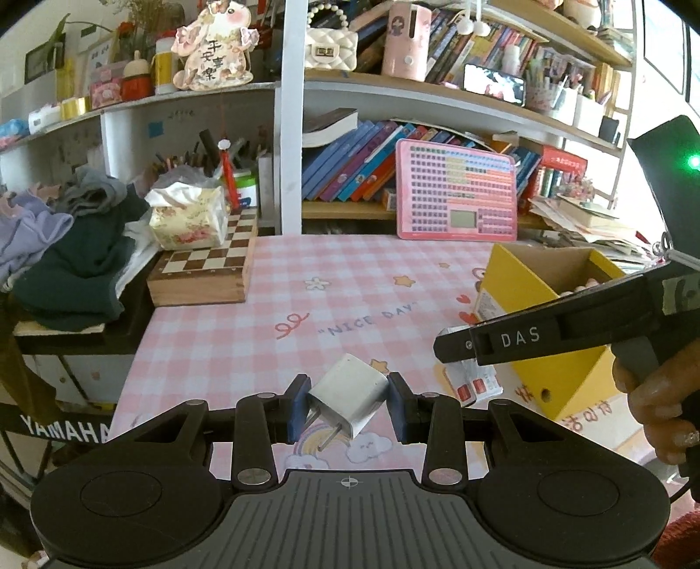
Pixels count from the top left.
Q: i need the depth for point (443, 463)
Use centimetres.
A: 6.5 centimetres
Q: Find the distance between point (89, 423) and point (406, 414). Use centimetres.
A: 93.0 centimetres
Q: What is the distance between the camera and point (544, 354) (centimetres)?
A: 11.4 centimetres
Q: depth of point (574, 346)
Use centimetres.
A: 10.2 centimetres
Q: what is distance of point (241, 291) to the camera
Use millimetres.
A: 443 millimetres
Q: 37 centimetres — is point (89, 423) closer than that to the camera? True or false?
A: false
